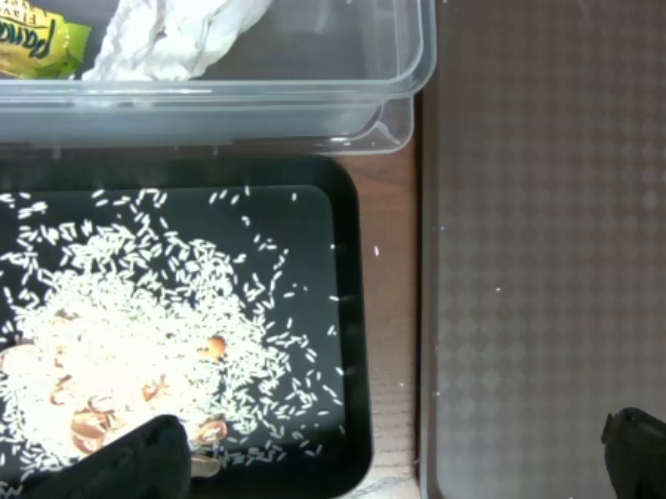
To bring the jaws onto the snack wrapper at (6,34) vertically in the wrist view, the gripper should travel 7.2 cm up.
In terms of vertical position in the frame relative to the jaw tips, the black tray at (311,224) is further up.
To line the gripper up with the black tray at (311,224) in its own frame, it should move 4.9 cm left and 3.4 cm down.
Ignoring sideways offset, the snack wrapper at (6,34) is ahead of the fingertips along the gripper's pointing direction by 20.0 cm.
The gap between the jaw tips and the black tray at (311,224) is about 21.4 cm.
